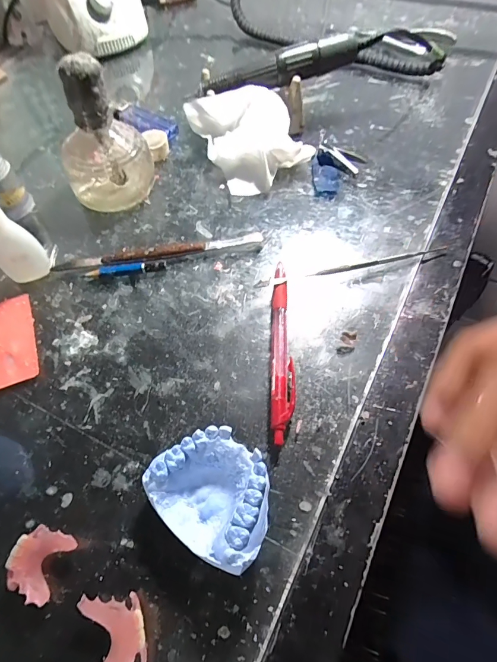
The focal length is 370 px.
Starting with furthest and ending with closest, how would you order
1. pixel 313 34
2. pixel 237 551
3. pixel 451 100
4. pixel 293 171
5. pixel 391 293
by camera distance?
pixel 313 34, pixel 451 100, pixel 293 171, pixel 391 293, pixel 237 551

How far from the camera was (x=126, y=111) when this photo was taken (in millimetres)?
409

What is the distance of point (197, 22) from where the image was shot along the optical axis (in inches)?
21.88

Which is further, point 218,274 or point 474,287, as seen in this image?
point 474,287

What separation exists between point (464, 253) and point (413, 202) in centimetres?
6.3

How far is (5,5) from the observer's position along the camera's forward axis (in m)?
0.52

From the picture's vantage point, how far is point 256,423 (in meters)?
0.23

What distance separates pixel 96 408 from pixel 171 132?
0.30 metres

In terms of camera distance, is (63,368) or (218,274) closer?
(63,368)

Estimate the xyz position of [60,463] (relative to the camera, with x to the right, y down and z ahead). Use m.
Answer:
(-0.118, 0.084, 0.214)

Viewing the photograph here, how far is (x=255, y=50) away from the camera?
0.50 metres

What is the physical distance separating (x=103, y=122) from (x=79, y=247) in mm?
99

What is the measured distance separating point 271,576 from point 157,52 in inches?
23.73

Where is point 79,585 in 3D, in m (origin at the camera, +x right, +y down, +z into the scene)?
(-0.092, 0.139, 0.180)

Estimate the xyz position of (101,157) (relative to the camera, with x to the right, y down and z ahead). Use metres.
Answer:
(-0.121, -0.140, 0.306)

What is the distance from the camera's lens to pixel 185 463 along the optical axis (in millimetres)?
193

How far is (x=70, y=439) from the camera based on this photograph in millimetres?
223

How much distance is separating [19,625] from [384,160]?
44.2 centimetres

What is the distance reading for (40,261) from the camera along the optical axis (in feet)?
0.94

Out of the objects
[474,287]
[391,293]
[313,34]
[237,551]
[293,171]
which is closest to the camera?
[237,551]

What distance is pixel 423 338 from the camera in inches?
10.48

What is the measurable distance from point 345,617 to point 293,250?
24.6 centimetres

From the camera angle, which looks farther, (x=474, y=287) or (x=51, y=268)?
(x=474, y=287)
